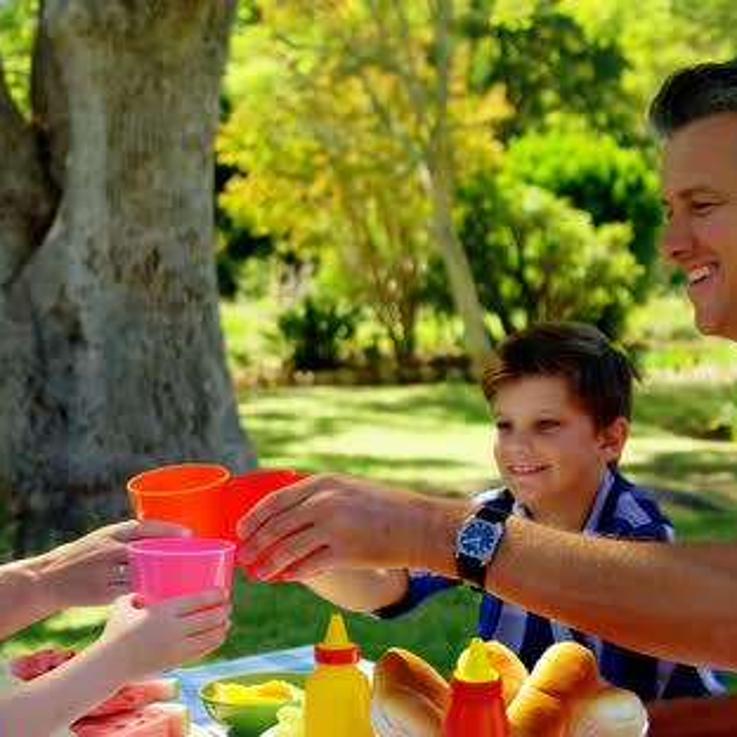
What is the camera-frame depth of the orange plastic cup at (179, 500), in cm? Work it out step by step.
Opposite edges: (128, 481), (229, 480)
Real size across the line of sight ≈ 15.9 cm
Size in the image = √((229 − 128)² + (481 − 480)²) = 101 px
Focal length ≈ 1360 px
Distance = focal length × real size ÷ size in the image = 1360 × 15.9 ÷ 101 = 214.1 cm
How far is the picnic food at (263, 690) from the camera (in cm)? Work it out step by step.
Opposite edges: (212, 693), (304, 691)
Real size across the line of sight ≈ 18.0 cm
Size in the image = √((304 − 212)² + (693 − 691)²) = 92 px
Distance = focal length × real size ÷ size in the image = 1360 × 18.0 ÷ 92 = 266.1 cm
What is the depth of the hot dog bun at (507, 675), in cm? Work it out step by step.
Opposite edges: (485, 642), (510, 705)
Real size across the line of sight ≈ 11.3 cm
Size in the image = √((510 − 485)² + (705 − 642)²) = 68 px
Distance = focal length × real size ÷ size in the image = 1360 × 11.3 ÷ 68 = 226.0 cm
